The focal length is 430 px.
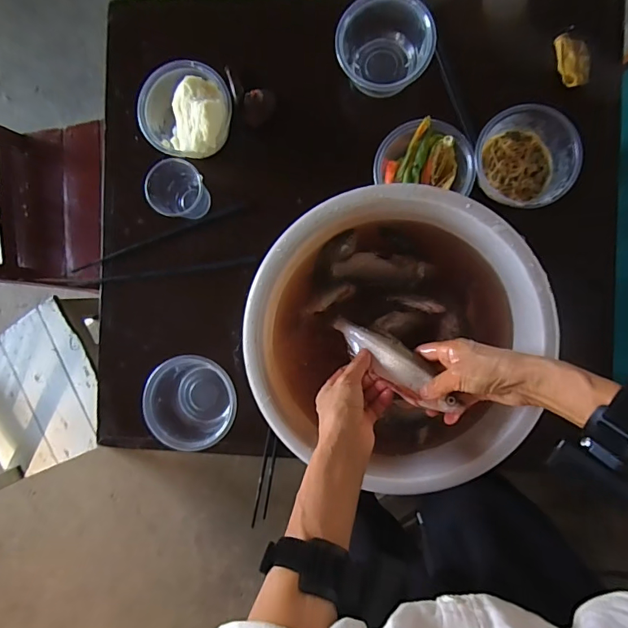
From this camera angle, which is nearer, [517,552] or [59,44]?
[517,552]

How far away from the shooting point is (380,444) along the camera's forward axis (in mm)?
510

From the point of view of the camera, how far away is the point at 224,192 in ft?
1.953

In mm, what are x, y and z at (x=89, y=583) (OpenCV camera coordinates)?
(-697, 837, 1334)

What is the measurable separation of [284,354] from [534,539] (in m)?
0.333

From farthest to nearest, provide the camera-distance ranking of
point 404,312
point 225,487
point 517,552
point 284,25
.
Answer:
point 225,487 > point 284,25 > point 404,312 > point 517,552

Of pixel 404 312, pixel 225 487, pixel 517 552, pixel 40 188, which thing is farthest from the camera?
pixel 225 487

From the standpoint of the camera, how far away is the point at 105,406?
0.607 meters

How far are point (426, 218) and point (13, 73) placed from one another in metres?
1.466

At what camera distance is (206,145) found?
1.715ft

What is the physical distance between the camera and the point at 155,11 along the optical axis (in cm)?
62.0

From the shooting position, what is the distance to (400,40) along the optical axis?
1.775 feet

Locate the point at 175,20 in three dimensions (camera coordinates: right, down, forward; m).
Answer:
(-0.205, -0.436, 0.638)

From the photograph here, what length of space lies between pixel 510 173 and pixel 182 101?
1.355 ft

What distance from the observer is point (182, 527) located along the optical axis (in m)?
1.283

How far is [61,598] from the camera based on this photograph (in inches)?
52.58

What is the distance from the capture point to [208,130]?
1.677 feet

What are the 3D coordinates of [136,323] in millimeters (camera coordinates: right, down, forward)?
(-249, 13, 602)

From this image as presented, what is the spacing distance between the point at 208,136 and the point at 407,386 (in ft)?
1.217

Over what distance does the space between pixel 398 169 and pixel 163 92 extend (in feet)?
1.033

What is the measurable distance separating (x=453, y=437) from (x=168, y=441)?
34.5cm

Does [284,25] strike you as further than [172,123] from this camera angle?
Yes
